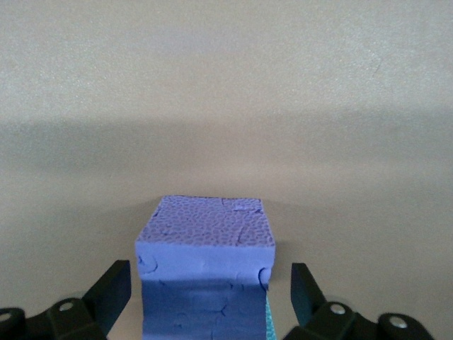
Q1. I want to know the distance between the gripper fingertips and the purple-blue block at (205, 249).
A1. About 5.9 centimeters.

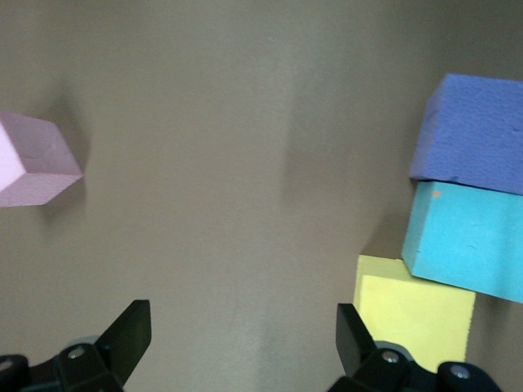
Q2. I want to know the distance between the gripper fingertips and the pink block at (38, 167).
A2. About 23.4 centimeters.

